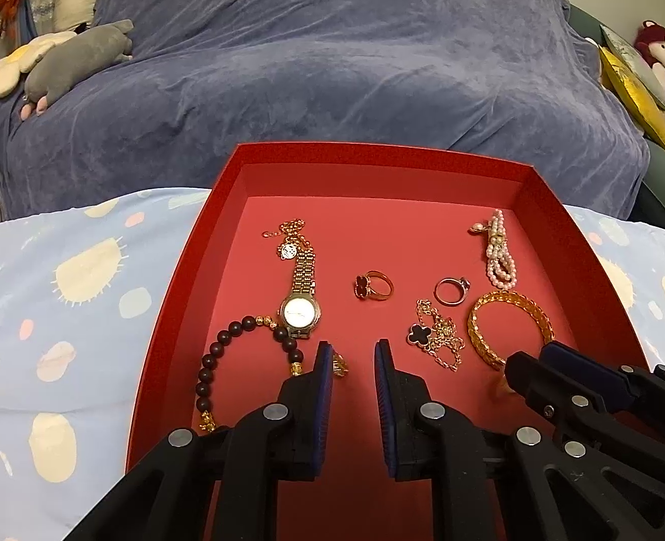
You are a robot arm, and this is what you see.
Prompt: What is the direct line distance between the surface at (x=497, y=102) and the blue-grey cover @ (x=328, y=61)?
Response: 39.1cm

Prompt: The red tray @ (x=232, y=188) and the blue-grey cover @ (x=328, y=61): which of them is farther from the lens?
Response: the blue-grey cover

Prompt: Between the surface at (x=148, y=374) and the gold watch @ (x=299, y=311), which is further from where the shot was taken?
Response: the gold watch @ (x=299, y=311)

